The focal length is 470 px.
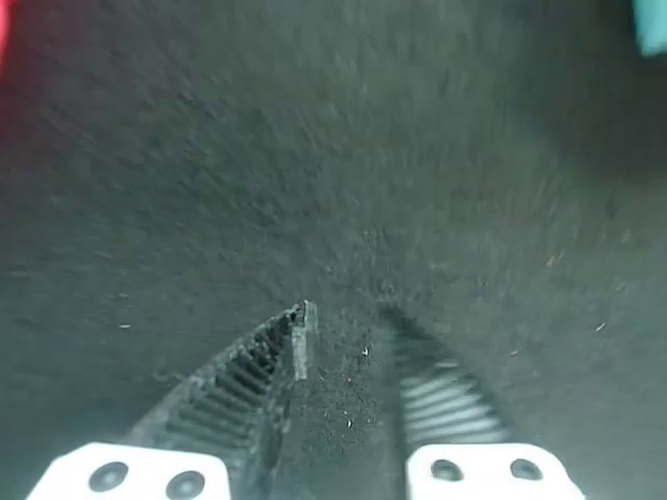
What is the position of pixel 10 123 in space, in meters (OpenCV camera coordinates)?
(-0.107, -0.041, 0.151)

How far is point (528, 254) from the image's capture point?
167 mm

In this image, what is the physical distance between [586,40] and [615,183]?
50mm

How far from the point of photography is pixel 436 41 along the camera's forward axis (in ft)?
0.515

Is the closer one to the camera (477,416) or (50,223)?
(477,416)

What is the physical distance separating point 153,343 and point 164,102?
81 millimetres

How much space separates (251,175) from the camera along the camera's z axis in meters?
0.158

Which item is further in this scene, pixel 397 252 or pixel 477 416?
pixel 397 252

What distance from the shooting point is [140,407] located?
0.164 metres

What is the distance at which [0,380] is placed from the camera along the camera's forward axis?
0.160 meters

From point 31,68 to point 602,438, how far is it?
238 mm

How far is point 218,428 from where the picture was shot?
0.086 metres

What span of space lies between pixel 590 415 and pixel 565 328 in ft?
0.117

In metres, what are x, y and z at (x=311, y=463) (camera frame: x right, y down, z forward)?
(-0.012, 0.077, 0.171)

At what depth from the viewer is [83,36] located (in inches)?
5.90

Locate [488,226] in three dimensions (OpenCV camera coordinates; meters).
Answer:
(0.051, -0.008, 0.165)

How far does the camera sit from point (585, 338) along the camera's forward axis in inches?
6.79

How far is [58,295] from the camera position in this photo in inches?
6.23

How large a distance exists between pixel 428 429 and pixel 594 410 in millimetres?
123

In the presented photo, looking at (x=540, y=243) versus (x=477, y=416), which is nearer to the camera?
(x=477, y=416)

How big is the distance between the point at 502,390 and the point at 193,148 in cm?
13.9
